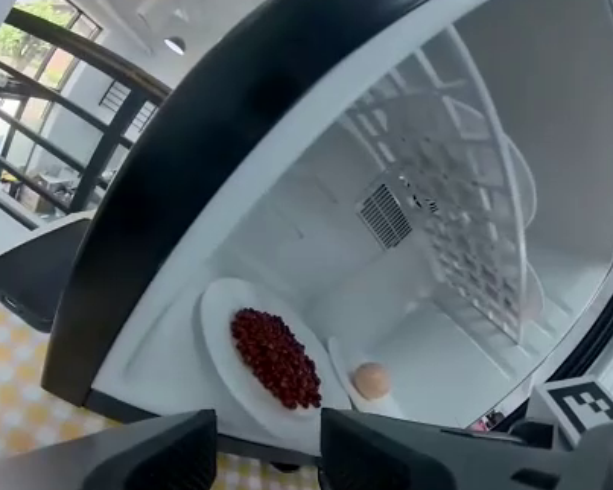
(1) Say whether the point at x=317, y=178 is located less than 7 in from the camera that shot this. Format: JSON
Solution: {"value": false}
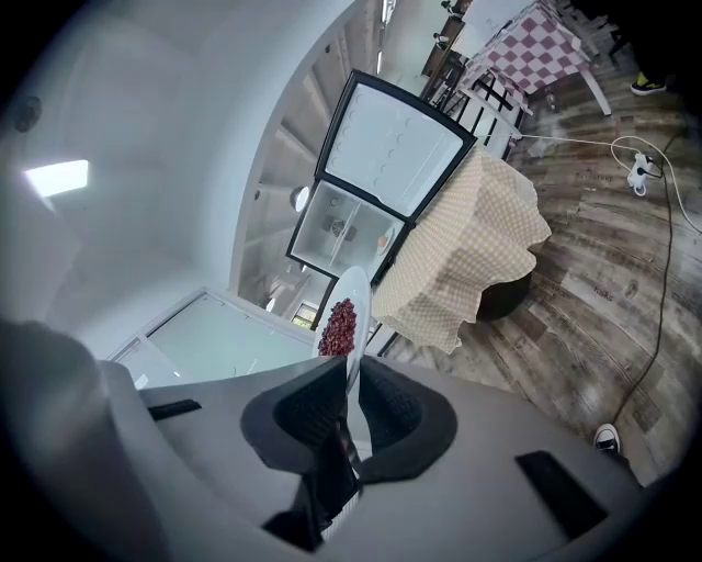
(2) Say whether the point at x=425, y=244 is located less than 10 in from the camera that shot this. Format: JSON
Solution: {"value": false}
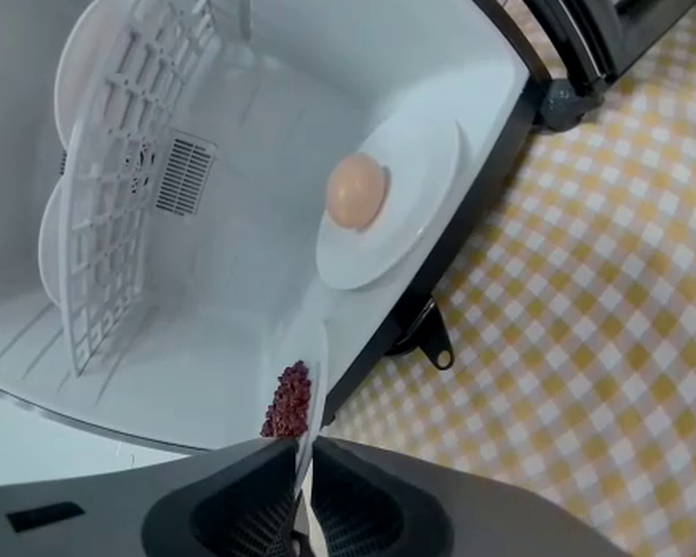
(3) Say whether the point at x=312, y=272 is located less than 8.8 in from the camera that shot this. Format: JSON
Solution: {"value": false}
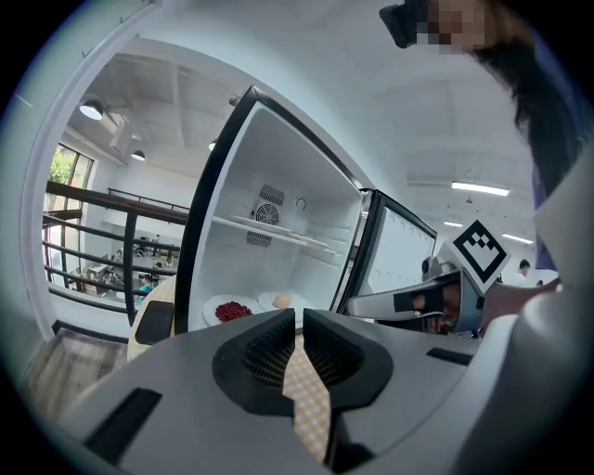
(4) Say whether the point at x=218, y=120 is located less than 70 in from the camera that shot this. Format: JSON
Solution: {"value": false}
